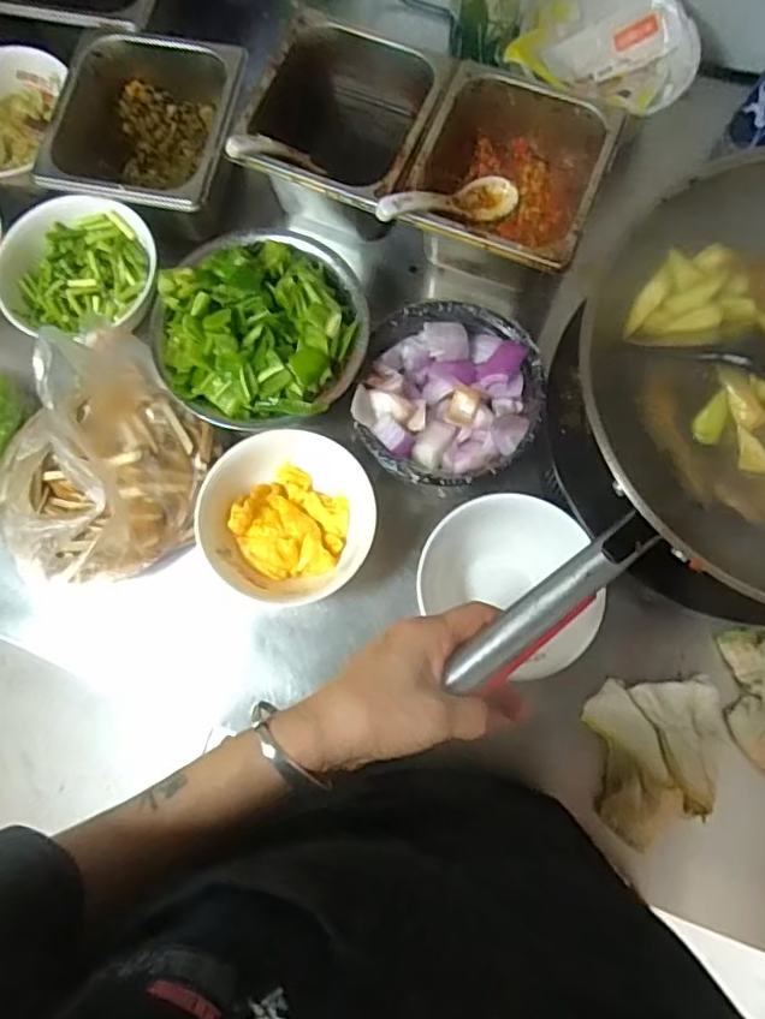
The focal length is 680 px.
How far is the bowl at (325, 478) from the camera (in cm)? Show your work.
Endpoints: (194, 518), (377, 518)
Physical span ~ 15.7 cm
Apparent span = 377 - 194 = 183 px
Depth = focal length * physical span / apparent span = 680 * 15.7 / 183 = 58.3 cm
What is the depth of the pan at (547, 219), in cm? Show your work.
Endpoints: (549, 88), (465, 298)
Physical span ~ 21.3 cm
Apparent span = sqrt((549 - 465)**2 + (298 - 88)**2) = 226 px
Depth = focal length * physical span / apparent span = 680 * 21.3 / 226 = 64.1 cm
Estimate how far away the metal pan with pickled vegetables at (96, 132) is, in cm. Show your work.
Endpoints: (56, 104), (228, 134)
Physical span ~ 16.6 cm
Apparent span = sqrt((228 - 56)**2 + (134 - 104)**2) = 175 px
Depth = focal length * physical span / apparent span = 680 * 16.6 / 175 = 64.5 cm
